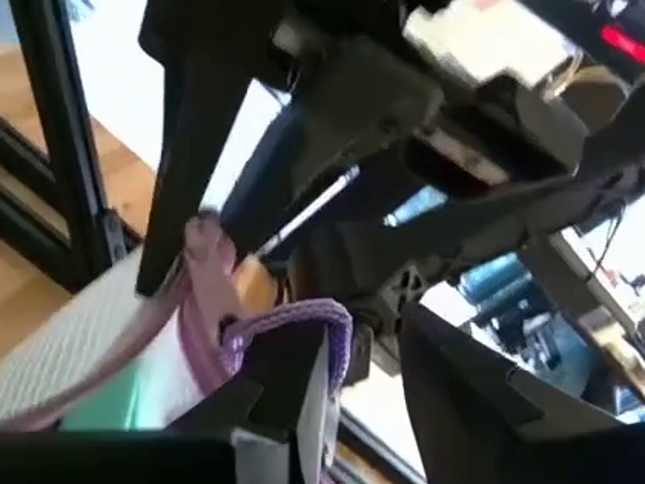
1. For this image, determine the depth of point <482, 117>. (Unit: mm)
164 mm
2. Distance of point <380, 68> from the lens in mm?
130 mm
3. Say whether point <472, 151> sits closer to the lens than point <174, 53> does. Answer yes or no.
no
4. Camera-to-point <416, 232> range in mm?
319 mm
5. Give the depth of point <545, 197> relative to the camera. (Unit: mm)
306 mm
6. How far is point <63, 72> from where the picture was taken in mm?
271 mm
